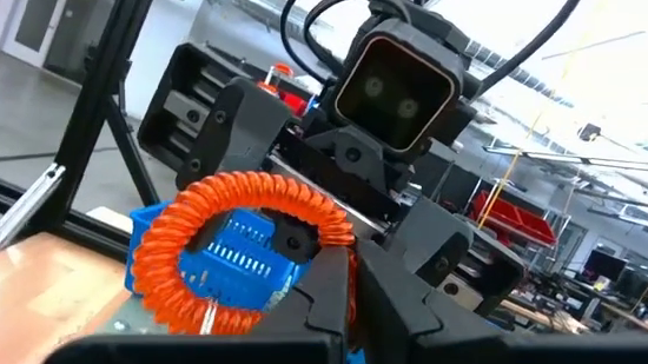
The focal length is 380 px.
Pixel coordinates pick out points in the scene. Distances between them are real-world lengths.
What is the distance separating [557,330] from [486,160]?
109.71 inches

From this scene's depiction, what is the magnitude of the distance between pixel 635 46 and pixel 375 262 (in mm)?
4216

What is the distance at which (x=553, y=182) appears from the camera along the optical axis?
4741 mm

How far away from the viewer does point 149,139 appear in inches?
7.10

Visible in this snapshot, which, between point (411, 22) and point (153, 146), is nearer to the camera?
point (153, 146)

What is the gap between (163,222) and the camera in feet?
0.30

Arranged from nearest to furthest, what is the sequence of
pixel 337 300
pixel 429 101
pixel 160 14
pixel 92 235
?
1. pixel 337 300
2. pixel 429 101
3. pixel 92 235
4. pixel 160 14

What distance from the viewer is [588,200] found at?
182.66 inches

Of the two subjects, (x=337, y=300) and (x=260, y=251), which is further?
(x=260, y=251)

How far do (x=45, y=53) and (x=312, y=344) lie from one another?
5822 mm

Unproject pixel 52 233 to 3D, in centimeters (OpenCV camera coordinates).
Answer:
(-42.7, 8.1, 57.2)

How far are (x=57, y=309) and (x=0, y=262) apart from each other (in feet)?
0.36

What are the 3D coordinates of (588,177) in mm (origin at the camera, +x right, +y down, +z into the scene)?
(3158, -54, 4589)

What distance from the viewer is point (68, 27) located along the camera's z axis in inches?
176.57

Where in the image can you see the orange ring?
[239, 249]

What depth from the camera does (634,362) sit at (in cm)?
3.5

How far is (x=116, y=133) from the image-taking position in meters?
0.57

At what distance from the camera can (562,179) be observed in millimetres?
4710
